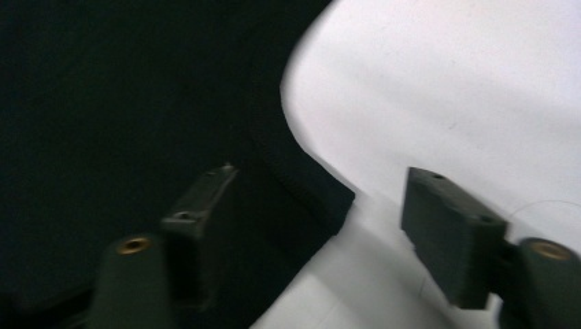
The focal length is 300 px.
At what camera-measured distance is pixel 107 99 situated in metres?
0.171

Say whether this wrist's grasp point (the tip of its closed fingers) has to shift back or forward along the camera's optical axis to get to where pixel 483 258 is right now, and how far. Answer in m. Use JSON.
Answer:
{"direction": "back", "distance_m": 0.047}

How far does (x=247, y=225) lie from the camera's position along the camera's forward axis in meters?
0.124

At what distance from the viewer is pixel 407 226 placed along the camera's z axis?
109 millimetres

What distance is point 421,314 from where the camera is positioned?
0.332 ft

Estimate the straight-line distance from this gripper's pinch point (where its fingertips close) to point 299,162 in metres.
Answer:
0.018

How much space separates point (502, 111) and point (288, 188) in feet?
0.309

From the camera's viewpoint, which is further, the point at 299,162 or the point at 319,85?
the point at 319,85

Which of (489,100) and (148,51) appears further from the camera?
(148,51)

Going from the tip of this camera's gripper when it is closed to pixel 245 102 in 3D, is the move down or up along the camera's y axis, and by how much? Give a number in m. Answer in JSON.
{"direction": "up", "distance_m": 0.037}

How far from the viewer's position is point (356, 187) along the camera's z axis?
12.4 centimetres

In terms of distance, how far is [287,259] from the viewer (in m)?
0.116

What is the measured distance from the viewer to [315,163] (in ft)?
0.413

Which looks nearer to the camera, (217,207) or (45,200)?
(217,207)

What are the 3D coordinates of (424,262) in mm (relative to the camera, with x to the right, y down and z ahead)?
(39, 28, 86)

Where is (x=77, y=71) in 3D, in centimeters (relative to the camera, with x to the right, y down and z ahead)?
(-13.5, -5.9, 18.8)

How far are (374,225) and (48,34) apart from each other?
25.4 centimetres

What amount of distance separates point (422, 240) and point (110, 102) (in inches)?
6.87

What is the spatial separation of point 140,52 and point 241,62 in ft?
0.230

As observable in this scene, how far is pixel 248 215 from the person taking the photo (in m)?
0.126

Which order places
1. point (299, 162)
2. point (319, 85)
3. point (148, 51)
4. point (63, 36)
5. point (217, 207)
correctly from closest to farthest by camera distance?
point (217, 207), point (299, 162), point (319, 85), point (148, 51), point (63, 36)

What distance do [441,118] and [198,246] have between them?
0.367 ft

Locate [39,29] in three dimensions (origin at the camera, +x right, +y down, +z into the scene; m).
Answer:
(-0.184, -0.099, 0.217)

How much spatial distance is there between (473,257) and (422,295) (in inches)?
1.80

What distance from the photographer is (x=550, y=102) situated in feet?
0.394

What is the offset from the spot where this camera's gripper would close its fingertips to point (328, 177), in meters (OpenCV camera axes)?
(0.007, -0.001, 0.010)

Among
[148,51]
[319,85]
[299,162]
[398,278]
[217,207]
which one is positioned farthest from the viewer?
[148,51]
